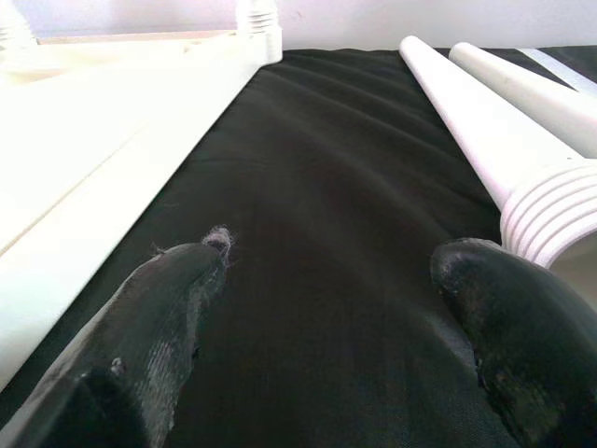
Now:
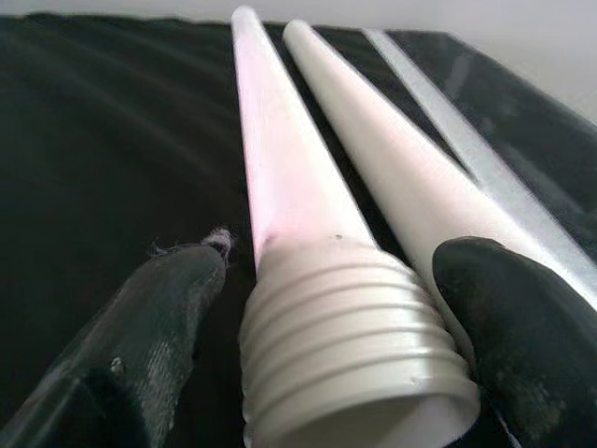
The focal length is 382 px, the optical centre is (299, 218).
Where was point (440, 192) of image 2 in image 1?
out of view
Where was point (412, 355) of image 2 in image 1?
out of view
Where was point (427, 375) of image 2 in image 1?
out of view
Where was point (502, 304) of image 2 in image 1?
on the gripper
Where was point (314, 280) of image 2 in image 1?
[570, 184]
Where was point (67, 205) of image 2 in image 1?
[315, 177]
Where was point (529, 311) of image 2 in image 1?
on the gripper
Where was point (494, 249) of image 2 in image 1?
on the gripper
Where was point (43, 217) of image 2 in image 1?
[302, 183]
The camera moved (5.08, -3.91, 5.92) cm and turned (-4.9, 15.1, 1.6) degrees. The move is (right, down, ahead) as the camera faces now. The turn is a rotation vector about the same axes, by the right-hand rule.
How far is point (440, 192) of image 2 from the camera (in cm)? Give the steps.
Same point in image 1: out of view, so can't triangulate
Depth ≈ 13.4 cm
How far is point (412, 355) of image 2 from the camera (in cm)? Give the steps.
Same point in image 1: out of view, so can't triangulate
Depth ≈ 7.0 cm
